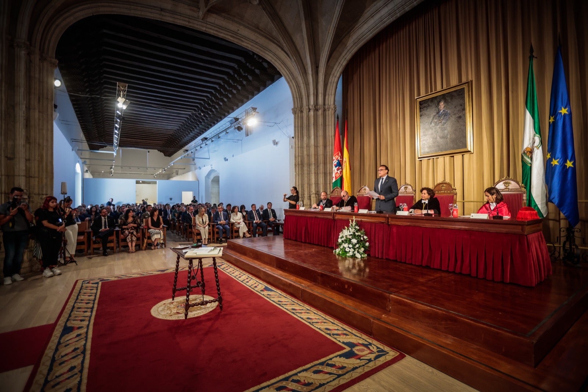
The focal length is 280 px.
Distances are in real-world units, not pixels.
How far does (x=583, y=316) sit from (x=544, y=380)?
1285 millimetres

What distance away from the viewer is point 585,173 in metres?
3.93

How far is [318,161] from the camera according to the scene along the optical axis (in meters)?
8.05

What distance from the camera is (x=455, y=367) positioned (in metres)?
1.91

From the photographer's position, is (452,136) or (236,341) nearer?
(236,341)

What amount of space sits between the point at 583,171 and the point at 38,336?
674cm

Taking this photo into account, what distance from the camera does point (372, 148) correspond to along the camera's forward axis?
711 cm

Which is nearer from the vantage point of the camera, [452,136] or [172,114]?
[452,136]

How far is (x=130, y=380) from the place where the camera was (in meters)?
1.87

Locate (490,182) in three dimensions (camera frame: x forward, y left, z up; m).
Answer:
(4.91, -3.44, 0.24)

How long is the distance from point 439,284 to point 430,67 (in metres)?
4.93

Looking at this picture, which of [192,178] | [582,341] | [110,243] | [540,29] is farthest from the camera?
[192,178]

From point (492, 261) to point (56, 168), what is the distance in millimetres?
11158

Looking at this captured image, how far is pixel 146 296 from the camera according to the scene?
3.57m

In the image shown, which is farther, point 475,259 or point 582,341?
point 475,259

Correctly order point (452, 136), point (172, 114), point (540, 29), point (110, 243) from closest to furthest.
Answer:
point (540, 29), point (452, 136), point (110, 243), point (172, 114)

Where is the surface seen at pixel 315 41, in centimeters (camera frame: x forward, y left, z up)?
(790, -60, 434)

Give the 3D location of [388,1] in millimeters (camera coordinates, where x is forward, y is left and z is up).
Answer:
(6270, -2115, 4348)

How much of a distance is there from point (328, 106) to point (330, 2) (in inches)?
98.3

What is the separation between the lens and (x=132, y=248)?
6844mm

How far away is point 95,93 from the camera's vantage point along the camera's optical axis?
10211 millimetres

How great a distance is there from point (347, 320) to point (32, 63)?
21.8ft

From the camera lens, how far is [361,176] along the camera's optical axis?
7.45 m
